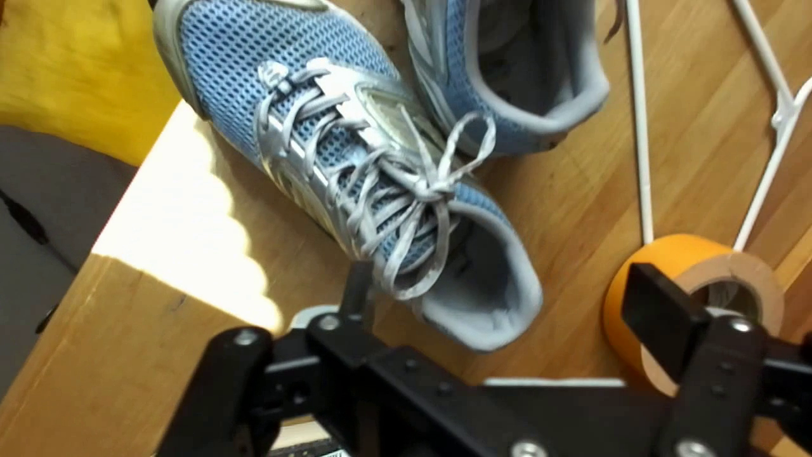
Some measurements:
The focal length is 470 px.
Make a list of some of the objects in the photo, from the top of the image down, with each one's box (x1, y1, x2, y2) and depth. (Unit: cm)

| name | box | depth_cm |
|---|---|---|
| blue mesh sneaker | [154, 0, 542, 351] | 23.9 |
| blue mesh sneaker | [402, 0, 609, 156] | 28.3 |
| yellow fabric | [0, 0, 180, 165] | 47.3 |
| white cable | [626, 0, 654, 244] | 32.4 |
| white cable | [733, 0, 812, 251] | 36.0 |
| black cable | [0, 189, 79, 275] | 96.2 |
| orange tape roll | [603, 234, 784, 395] | 33.6 |

